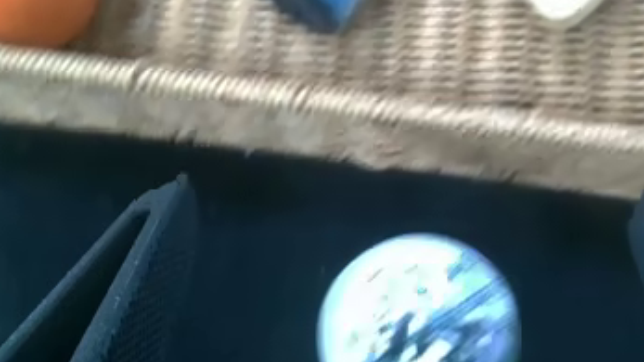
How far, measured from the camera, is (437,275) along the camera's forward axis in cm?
10.9

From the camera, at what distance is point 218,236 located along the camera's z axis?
0.262 metres

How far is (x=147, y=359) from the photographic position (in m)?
0.095

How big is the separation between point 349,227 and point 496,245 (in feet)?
0.205

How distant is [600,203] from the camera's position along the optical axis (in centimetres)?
24.9

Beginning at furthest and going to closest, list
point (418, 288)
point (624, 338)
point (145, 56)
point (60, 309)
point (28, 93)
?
1. point (145, 56)
2. point (28, 93)
3. point (624, 338)
4. point (418, 288)
5. point (60, 309)

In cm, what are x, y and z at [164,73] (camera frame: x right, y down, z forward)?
(-5.1, -3.5, 20.7)

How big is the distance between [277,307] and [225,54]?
0.113 m

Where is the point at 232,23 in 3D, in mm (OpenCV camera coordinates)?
(-39, -70, 280)

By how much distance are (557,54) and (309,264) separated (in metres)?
0.142

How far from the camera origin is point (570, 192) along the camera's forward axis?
0.825 feet

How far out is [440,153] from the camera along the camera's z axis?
235 mm

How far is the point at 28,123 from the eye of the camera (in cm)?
28.4

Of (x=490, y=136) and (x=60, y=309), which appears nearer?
(x=60, y=309)

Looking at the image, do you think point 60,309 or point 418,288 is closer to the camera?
point 60,309

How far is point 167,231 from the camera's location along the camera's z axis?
107mm

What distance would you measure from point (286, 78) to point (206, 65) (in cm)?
3.6

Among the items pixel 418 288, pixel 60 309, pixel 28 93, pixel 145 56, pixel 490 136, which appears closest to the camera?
pixel 60 309

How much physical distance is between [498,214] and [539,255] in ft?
0.079

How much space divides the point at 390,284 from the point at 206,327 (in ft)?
0.522

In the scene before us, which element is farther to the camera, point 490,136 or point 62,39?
point 62,39

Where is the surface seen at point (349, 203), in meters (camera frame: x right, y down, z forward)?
(0.013, 0.010, 0.260)

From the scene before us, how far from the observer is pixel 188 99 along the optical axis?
0.230 metres
